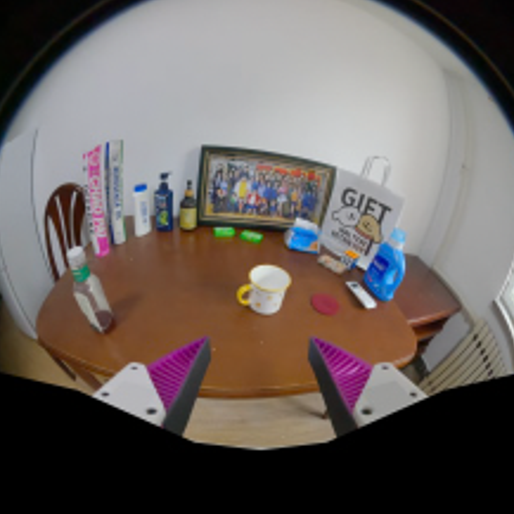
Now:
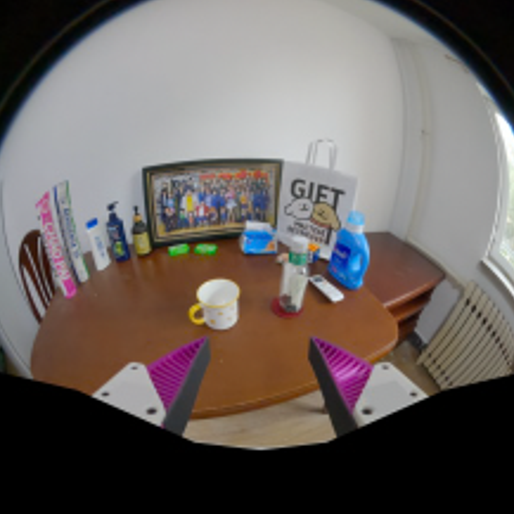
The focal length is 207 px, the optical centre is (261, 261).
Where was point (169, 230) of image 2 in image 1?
[217, 211]
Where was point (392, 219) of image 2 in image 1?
[422, 244]
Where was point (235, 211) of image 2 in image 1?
[284, 207]
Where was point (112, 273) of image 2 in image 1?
[150, 241]
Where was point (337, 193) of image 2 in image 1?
[384, 208]
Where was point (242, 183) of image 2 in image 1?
[296, 181]
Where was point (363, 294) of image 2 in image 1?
[391, 307]
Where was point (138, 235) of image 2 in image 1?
[186, 210]
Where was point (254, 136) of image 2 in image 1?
[314, 139]
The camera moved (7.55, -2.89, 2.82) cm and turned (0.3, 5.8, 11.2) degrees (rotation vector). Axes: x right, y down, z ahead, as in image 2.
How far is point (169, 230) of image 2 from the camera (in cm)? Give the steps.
In image 1: (217, 211)
Lens distortion: too large to triangulate
Estimated depth ≈ 80.4 cm
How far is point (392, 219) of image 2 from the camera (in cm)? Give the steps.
In image 1: (422, 244)
Lens distortion: too large to triangulate
Estimated depth ≈ 132.6 cm
